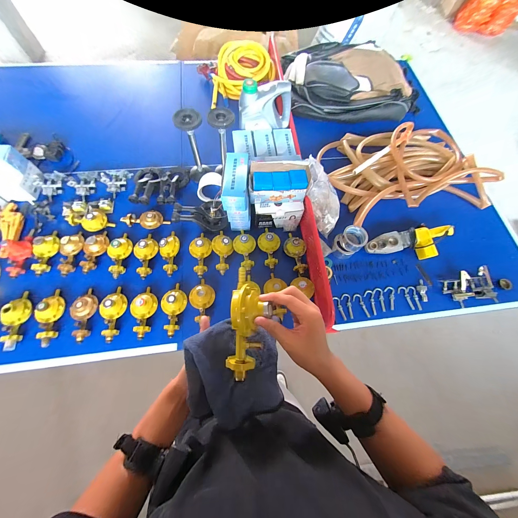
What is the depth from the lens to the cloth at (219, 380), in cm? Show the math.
Opposite edges: (229, 319), (229, 429)
True size across the view ≈ 18.1 cm
Size in the image = 429 - 319 = 110 px
Focal length ≈ 230 px
Distance = focal length · true size / size in the image = 230 · 18.1 / 110 = 37.8 cm
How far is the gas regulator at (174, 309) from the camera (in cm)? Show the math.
Opposite edges: (179, 283), (164, 329)
True size across the view ≈ 15.9 cm
Size in the image = √((179 - 164)² + (329 - 283)²) = 48 px
Distance = focal length · true size / size in the image = 230 · 15.9 / 48 = 76.2 cm
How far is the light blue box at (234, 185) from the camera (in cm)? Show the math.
Opposite edges: (234, 152), (233, 209)
True size across the view ≈ 19.0 cm
Size in the image = √((234 - 233)² + (209 - 152)²) = 57 px
Distance = focal length · true size / size in the image = 230 · 19.0 / 57 = 76.7 cm
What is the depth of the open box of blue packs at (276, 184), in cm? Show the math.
Opposite edges: (248, 182), (309, 182)
True size across the view ≈ 20.8 cm
Size in the image = 309 - 248 = 61 px
Distance = focal length · true size / size in the image = 230 · 20.8 / 61 = 78.4 cm
